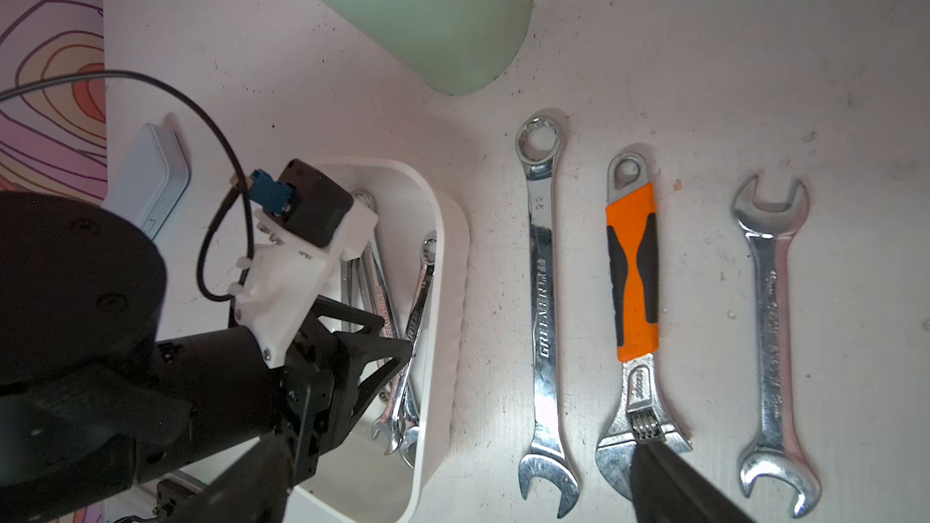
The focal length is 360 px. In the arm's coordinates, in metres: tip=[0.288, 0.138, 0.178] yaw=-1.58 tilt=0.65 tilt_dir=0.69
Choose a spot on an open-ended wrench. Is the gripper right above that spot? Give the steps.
Open-ended wrench: pixel (546, 463)
Spot straight below the gripper: (579, 341)
Gap right in the picture ~ -0.022 m
Gap up in the picture ~ -0.082 m
Picture right, in the arm's axes = (cos(yaw), sin(yaw)) = (cos(-1.58), sin(-1.58)) = (-0.009, -1.000)
Picture up, in the arm's axes = (-sin(yaw), cos(yaw)) = (1.000, -0.009)
Move = gap right * picture right + gap up * picture up = -0.022 * (-0.009, -1.000) + (-0.082) * (1.000, -0.009) = (-0.082, 0.023) m
Goal = tip + move = (0.288, 0.138) + (-0.082, 0.023) = (0.206, 0.161) m
Distance to move = sqrt((-0.082)**2 + 0.023**2) = 0.085 m
Lined up (within 0.02 m)? 0.085 >= 0.02, so no
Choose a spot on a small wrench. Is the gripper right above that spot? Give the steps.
Small wrench: pixel (387, 423)
Spot straight below the gripper: (579, 341)
Gap right in the picture ~ -0.167 m
Gap up in the picture ~ -0.085 m
Picture right, in the arm's axes = (cos(yaw), sin(yaw)) = (cos(-1.58), sin(-1.58)) = (-0.009, -1.000)
Picture up, in the arm's axes = (-sin(yaw), cos(yaw)) = (1.000, -0.009)
Move = gap right * picture right + gap up * picture up = -0.167 * (-0.009, -1.000) + (-0.085) * (1.000, -0.009) = (-0.083, 0.168) m
Goal = tip + move = (0.288, 0.138) + (-0.083, 0.168) = (0.205, 0.306) m
Distance to move = sqrt((-0.083)**2 + 0.168**2) = 0.187 m
Lined up (within 0.02 m)? 0.187 >= 0.02, so no
